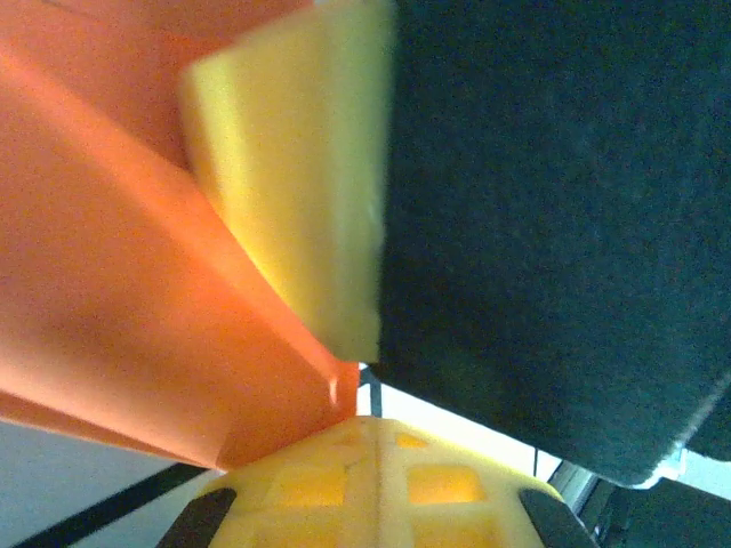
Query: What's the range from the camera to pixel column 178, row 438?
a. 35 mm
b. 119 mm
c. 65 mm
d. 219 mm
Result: c
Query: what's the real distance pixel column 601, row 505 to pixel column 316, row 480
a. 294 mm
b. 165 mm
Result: a
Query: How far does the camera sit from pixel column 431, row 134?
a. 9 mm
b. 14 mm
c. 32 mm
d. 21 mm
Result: c
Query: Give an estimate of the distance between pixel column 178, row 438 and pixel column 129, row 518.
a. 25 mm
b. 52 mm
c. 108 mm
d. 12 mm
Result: d
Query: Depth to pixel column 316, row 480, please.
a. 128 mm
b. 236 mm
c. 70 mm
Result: c
